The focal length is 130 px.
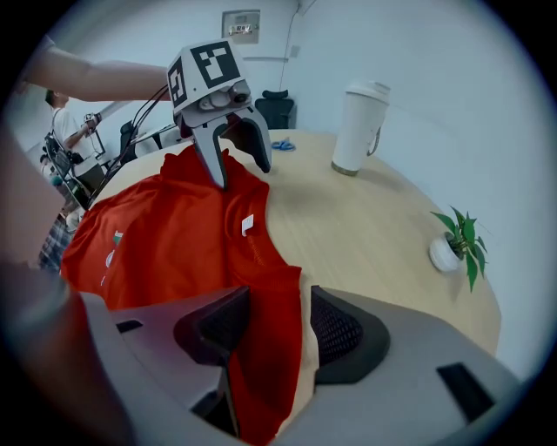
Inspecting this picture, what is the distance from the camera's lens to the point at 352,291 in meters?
0.12

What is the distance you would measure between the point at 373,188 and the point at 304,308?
274 millimetres

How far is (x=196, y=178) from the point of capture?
0.21m

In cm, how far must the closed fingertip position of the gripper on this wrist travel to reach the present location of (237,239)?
6.5

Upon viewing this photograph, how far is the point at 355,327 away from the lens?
0.05 metres

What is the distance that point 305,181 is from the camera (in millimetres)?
243

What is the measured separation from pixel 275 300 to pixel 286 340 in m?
0.03

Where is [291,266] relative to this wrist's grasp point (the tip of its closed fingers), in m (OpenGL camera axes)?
(0.018, 0.011, -0.014)

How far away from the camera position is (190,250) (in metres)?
0.13

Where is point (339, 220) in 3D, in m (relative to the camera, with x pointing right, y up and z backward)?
(0.087, 0.002, -0.181)

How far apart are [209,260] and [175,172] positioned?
0.19m

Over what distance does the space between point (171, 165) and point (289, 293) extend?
0.28m

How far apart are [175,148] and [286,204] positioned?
489 millimetres

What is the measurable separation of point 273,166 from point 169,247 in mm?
244

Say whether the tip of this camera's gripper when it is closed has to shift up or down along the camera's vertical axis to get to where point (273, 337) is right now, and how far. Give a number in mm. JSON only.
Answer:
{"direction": "down", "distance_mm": 37}

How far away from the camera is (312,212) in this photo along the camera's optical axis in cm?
19.0

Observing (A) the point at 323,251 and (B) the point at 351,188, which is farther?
(B) the point at 351,188

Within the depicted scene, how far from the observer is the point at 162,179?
18.6cm

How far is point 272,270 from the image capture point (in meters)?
0.12

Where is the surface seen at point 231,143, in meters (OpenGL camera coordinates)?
(-0.162, 0.268, -0.394)

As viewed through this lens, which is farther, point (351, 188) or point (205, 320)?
point (351, 188)

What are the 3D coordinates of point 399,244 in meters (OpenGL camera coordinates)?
(0.180, -0.033, -0.156)

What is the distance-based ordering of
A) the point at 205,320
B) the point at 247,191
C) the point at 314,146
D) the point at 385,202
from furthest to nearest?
the point at 314,146, the point at 385,202, the point at 247,191, the point at 205,320

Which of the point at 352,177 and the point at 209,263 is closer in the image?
the point at 209,263

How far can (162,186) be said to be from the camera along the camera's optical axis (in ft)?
0.61

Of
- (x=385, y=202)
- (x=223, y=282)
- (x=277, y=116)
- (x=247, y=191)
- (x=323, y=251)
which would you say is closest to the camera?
(x=223, y=282)

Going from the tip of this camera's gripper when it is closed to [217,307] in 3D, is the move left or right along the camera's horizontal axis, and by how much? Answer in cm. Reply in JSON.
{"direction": "left", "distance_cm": 2.7}
